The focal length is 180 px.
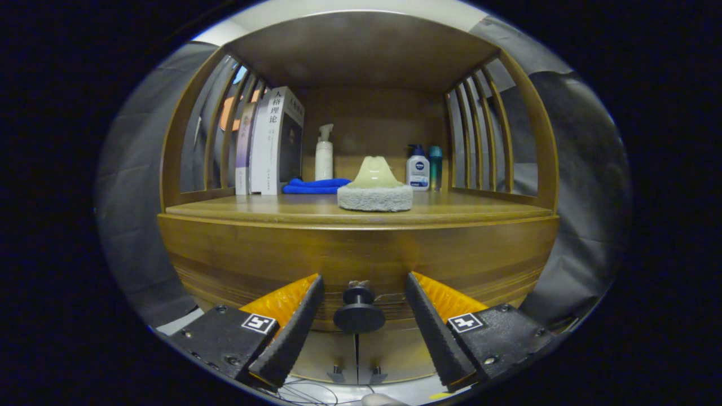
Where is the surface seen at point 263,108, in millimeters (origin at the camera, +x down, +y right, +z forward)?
(-233, -215, 280)

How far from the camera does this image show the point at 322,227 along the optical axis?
13.4 centimetres

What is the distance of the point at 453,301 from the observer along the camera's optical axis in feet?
0.293

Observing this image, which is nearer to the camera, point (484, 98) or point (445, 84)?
point (484, 98)

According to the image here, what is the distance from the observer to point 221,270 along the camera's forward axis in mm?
136

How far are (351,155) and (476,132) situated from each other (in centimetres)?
32.5

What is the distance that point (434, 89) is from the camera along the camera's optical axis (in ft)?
1.374

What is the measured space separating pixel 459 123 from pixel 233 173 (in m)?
0.591

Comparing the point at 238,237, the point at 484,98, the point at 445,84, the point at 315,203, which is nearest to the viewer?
the point at 238,237

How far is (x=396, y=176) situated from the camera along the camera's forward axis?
19.14 inches

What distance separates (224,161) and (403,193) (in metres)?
0.344

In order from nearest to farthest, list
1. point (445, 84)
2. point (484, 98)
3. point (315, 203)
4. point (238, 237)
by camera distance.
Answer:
point (238, 237), point (315, 203), point (484, 98), point (445, 84)

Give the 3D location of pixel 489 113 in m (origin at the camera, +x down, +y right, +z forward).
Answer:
(-0.221, 0.256, 0.260)

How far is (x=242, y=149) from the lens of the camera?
0.293m

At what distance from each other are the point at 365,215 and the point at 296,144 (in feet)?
1.222

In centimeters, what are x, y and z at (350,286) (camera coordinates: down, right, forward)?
(7.9, -1.3, 14.1)

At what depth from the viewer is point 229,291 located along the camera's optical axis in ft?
0.460

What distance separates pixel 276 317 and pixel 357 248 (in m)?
0.084

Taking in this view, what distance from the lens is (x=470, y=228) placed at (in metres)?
0.138

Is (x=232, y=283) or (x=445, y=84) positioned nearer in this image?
(x=232, y=283)

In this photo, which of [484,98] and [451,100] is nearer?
[484,98]

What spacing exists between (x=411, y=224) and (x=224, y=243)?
17.4 cm

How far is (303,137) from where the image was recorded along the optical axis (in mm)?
453
